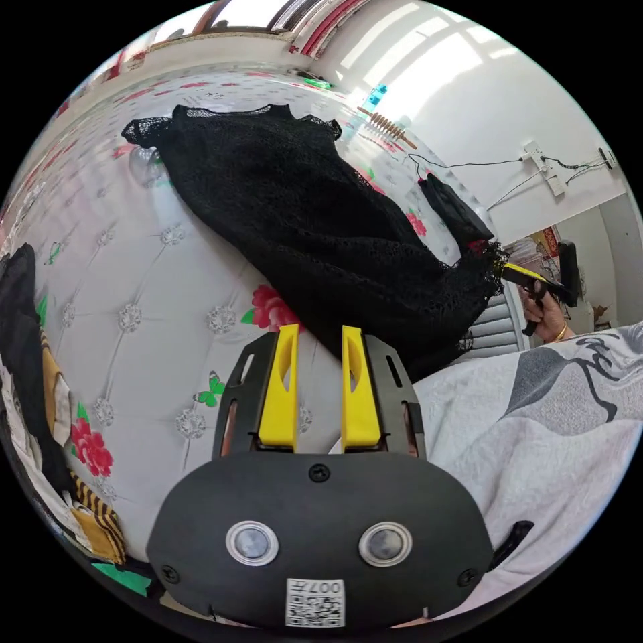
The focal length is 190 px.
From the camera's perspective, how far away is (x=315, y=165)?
25.6 cm

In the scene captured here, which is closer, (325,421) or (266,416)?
(266,416)

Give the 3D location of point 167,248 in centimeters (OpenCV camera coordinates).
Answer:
(-19.3, -9.8, 17.3)

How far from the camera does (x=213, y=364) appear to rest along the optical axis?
178 millimetres

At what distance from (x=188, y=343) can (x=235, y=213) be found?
17.1 cm

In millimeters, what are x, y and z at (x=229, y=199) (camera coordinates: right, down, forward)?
(-129, -175, 204)

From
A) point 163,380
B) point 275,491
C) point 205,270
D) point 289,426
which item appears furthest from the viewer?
point 205,270

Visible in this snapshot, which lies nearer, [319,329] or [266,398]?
[266,398]

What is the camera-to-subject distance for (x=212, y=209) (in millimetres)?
193

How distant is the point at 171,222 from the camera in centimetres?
17.7

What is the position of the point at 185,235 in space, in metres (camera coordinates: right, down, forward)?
(-0.177, -0.118, 0.185)

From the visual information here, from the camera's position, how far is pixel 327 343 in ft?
0.77

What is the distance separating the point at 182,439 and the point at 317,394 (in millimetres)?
165

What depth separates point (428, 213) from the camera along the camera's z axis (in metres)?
0.48

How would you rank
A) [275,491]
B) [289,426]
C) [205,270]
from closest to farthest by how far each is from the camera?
[275,491] → [289,426] → [205,270]

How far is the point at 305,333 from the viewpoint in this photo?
232mm

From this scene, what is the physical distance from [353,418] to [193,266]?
231 millimetres

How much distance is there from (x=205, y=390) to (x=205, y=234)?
0.19m

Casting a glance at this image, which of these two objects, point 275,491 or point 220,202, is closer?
point 275,491

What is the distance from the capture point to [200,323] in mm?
180

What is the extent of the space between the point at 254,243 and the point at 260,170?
0.16m

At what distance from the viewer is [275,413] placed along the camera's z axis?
0.07 meters

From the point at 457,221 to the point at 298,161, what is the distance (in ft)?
1.76
